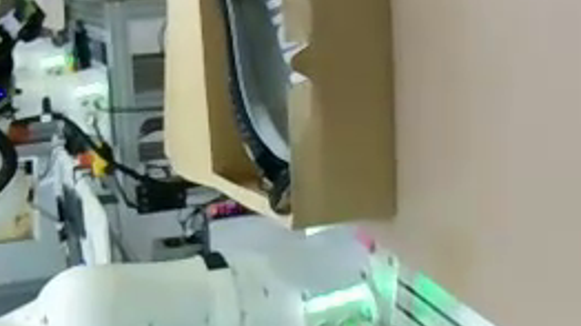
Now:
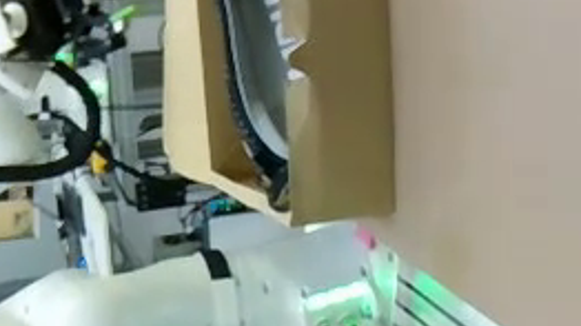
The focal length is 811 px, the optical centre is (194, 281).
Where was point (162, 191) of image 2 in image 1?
[163, 194]
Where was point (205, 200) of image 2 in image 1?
[205, 203]
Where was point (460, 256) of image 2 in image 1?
[460, 259]
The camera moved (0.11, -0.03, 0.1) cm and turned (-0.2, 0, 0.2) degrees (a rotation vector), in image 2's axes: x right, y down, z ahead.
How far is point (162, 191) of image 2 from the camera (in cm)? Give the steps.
In image 1: (163, 194)
Lens distortion: small
Without the rotation = (163, 194) rotated by (0.2, 0, -0.2) degrees = (163, 191)
Parallax in x = 163 - 162 = 1 px, too small to triangulate
Depth by eye ≈ 242.8 cm
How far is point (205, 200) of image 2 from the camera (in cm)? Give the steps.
In image 1: (205, 203)
Lens distortion: small
Without the rotation = (205, 203) rotated by (0.2, 0, -0.2) degrees = (205, 200)
Parallax in x = 205 - 205 = 0 px, too small to triangulate
Depth by eye ≈ 257.1 cm
